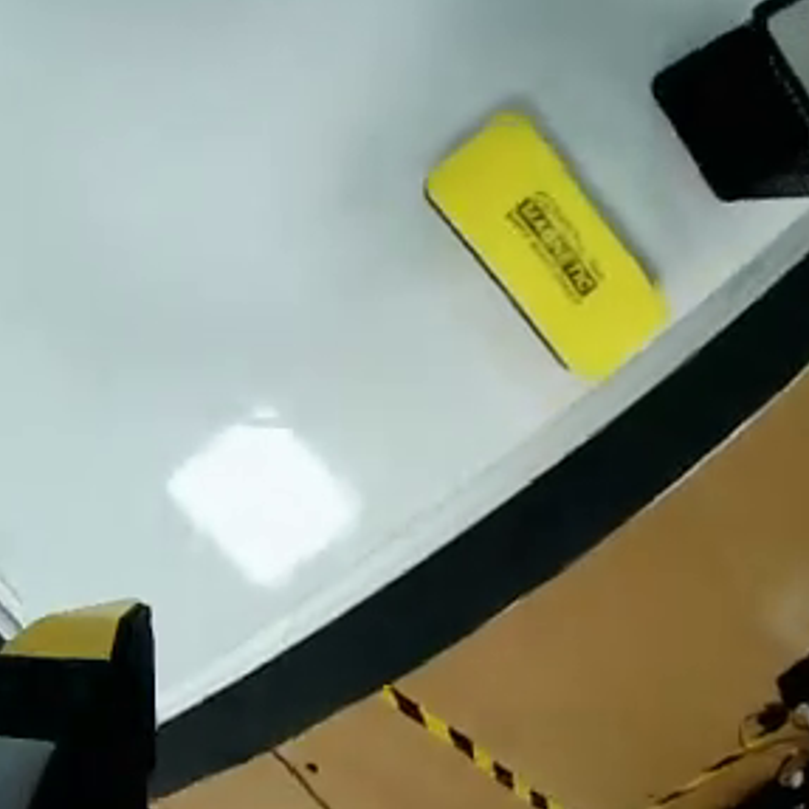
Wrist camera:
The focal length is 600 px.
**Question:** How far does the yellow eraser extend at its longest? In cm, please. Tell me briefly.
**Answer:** 11.0 cm.

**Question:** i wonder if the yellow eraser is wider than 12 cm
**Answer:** no

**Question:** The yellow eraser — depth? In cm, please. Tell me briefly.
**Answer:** 22.8 cm or so.

